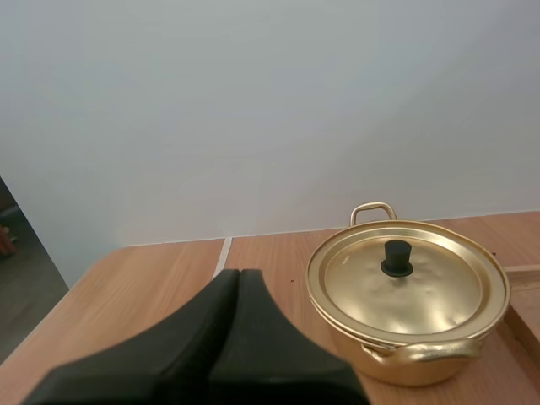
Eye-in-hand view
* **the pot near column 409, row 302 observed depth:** 263 mm
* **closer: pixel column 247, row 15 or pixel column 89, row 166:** pixel column 247, row 15
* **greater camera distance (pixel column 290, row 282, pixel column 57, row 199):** pixel column 57, row 199
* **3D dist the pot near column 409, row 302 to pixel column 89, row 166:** 477 mm
